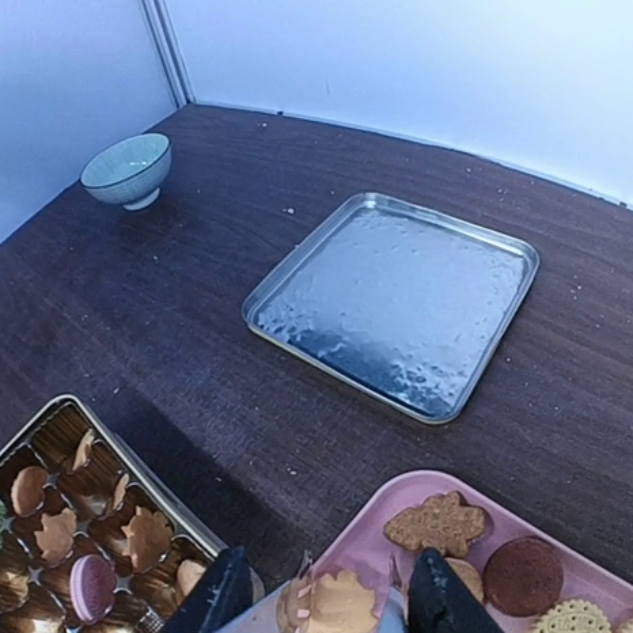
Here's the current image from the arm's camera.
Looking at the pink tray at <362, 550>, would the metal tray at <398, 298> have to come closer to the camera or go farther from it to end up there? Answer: closer
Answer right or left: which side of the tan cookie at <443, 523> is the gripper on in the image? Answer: left
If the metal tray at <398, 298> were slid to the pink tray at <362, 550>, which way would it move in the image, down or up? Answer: down
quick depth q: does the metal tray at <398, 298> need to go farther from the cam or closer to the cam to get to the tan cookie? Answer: closer
